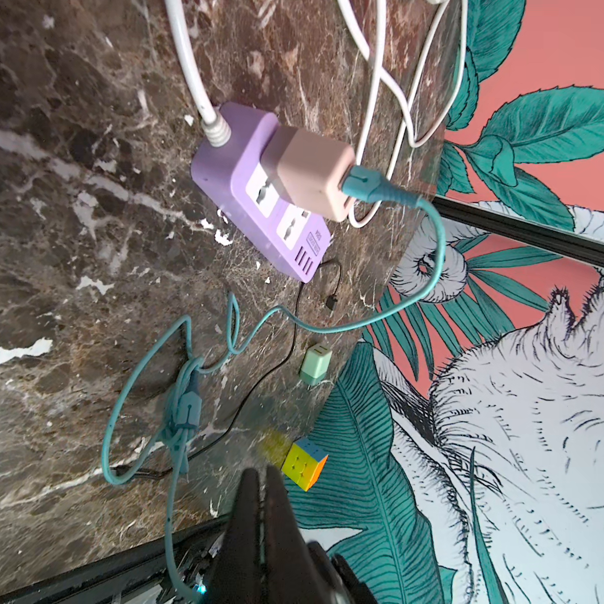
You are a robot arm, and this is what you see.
Input: sideways and vertical correction to aim the gripper at the purple power strip at 287,231? Round it.
Output: right by 2 cm, up by 1 cm
Input: What is the forward (approach-axis) distance from the jaw tips to the purple power strip at 287,231?
[A] 17 cm
[B] 36 cm
Output: A
